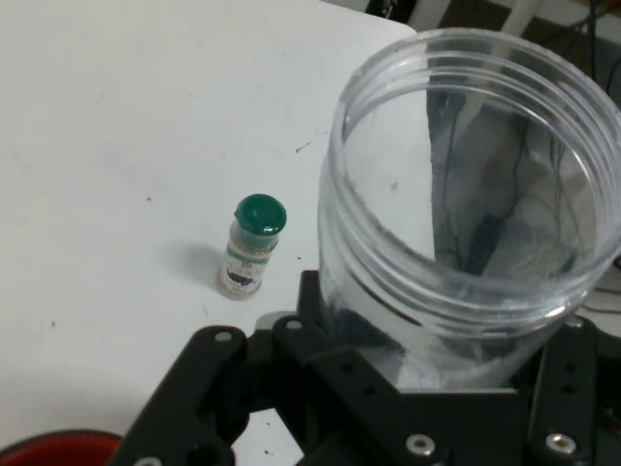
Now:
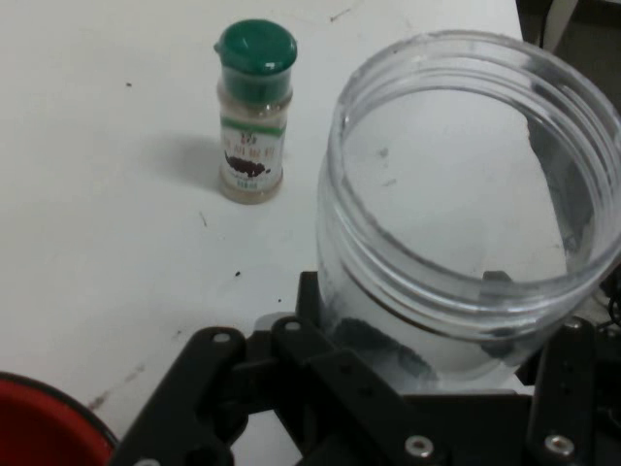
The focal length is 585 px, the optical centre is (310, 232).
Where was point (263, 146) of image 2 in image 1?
[255, 269]
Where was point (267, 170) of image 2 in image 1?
[254, 281]
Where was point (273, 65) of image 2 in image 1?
[271, 230]
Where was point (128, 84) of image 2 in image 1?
[149, 199]
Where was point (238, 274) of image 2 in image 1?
hidden
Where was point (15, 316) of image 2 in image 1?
[76, 379]
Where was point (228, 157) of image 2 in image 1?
[229, 272]
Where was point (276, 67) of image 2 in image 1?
[272, 231]
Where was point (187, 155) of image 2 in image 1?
[193, 259]
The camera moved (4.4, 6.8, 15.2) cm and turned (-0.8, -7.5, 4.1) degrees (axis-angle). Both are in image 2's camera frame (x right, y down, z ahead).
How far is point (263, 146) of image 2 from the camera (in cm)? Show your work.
In image 1: (255, 269)
Lens distortion: small
With the camera's turn undone = (255, 269) rotated by (0.8, 7.5, -4.1) degrees = (334, 262)
Parallax in y = 262 - 146 = 116 px
Pixels from centre = 262 - 232 = 30 px
Depth = (focal length * move down - pixels from centre * move ahead) / parallax = (585 * 6.8 - 30 * 15.2) / 116 = (3978 - 456) / 116 = 3522 / 116 = 30.4 cm
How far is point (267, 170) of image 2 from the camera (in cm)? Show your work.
In image 1: (254, 281)
Lens distortion: small
With the camera's turn undone = (254, 281) rotated by (0.8, 7.5, -4.1) degrees = (334, 274)
Parallax in y = 274 - 170 = 104 px
Pixels from centre = 274 - 232 = 42 px
Depth = (focal length * move down - pixels from centre * move ahead) / parallax = (585 * 6.8 - 42 * 15.2) / 104 = (3978 - 638.4) / 104 = 3339.6 / 104 = 32.1 cm
